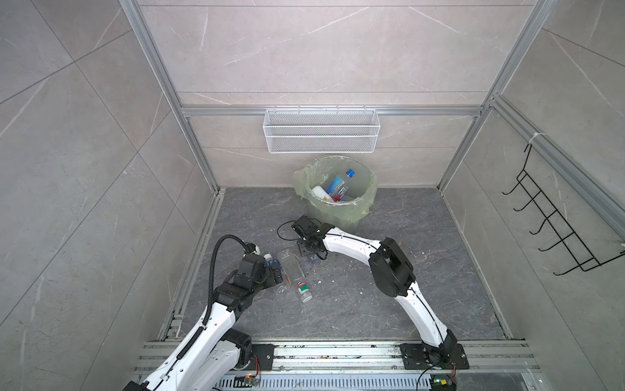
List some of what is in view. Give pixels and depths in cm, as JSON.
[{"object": "black wire hook rack", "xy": [587, 261], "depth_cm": 58.8}, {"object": "aluminium frame rail", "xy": [133, 10], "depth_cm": 68.3}, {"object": "white wire mesh shelf", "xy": [284, 134], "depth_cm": 95.2}]
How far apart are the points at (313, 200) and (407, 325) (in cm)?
53.7
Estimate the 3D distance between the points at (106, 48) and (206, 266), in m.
0.745
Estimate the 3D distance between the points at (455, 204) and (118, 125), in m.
1.369
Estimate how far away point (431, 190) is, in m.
1.232
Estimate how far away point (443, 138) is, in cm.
104.4
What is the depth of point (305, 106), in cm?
92.0
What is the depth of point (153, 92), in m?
0.817
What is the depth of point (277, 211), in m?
1.134
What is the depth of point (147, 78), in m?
0.791
